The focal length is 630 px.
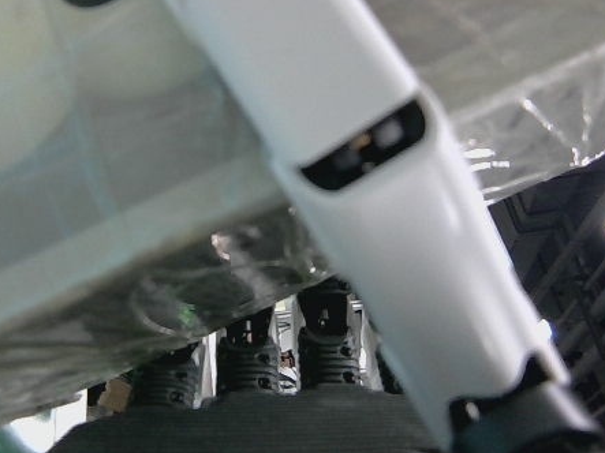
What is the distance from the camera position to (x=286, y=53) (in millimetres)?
71

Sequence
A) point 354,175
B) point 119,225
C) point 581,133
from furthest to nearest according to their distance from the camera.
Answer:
point 581,133 → point 119,225 → point 354,175

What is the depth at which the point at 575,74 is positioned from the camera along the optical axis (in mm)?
100

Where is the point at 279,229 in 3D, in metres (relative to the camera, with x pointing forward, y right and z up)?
(0.107, -0.004, -0.001)

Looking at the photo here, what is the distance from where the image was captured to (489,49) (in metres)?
0.099

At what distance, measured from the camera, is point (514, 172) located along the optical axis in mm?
140

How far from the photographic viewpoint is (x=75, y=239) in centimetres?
9.6

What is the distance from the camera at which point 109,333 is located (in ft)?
0.402

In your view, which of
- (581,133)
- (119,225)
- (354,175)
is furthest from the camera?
(581,133)

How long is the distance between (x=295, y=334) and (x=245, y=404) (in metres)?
0.054

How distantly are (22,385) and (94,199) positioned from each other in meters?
0.058

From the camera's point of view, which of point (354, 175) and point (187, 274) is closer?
point (354, 175)

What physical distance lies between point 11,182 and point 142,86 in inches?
1.04

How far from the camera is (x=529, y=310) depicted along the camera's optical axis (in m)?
0.079

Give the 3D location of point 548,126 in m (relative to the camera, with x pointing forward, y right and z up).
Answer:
(0.118, 0.044, 0.018)

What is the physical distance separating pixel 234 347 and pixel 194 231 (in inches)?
3.32

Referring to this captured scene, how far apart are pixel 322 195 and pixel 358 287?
0.012 meters

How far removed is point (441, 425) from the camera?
78mm

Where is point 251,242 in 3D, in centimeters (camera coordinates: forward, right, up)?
(10.8, -0.9, -0.3)

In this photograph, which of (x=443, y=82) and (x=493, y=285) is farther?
(x=443, y=82)

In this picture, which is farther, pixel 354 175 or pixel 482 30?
pixel 482 30

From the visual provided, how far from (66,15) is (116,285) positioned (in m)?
0.049

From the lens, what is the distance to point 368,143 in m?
0.073
